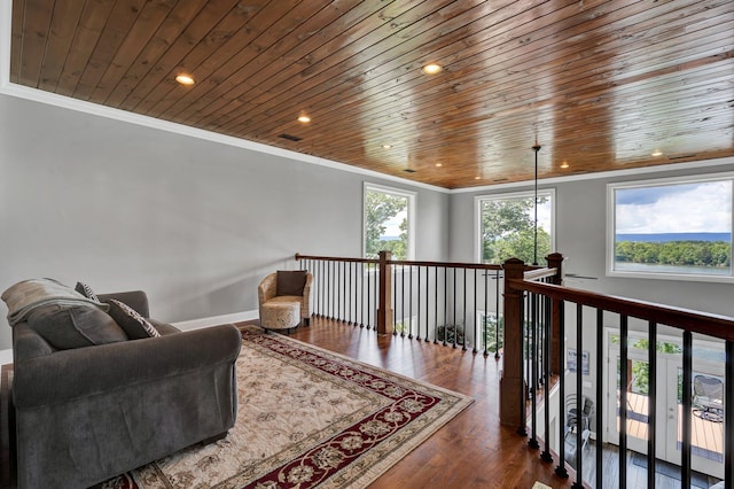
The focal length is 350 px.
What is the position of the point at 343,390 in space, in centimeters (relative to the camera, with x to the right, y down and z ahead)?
(-19, 117, 281)

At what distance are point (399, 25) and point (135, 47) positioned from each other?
1934mm

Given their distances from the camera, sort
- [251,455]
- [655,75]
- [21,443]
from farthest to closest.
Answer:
[655,75] → [251,455] → [21,443]

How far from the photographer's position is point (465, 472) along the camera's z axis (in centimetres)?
190

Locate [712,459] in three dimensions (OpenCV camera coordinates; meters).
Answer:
(5.10, 3.17, 5.18)

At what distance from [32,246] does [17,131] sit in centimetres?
107

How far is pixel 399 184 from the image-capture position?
296 inches

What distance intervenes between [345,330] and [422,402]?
7.22 feet

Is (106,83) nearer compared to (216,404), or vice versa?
(216,404)

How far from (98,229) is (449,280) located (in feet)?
22.8

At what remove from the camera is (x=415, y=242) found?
308 inches

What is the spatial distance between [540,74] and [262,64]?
2271 millimetres

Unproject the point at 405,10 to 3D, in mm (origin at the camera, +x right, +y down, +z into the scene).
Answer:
(233, -1415, 2131)

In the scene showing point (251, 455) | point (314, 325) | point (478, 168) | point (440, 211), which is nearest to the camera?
point (251, 455)

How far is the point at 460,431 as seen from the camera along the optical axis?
2291mm

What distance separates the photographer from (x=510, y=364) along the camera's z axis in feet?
7.69

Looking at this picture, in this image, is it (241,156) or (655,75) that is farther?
(241,156)

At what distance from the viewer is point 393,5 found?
6.82ft

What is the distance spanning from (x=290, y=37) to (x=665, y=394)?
24.5 feet

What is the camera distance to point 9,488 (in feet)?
5.59

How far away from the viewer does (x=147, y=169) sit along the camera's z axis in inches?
161

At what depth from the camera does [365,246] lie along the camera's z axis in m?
6.78

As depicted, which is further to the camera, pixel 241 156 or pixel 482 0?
pixel 241 156
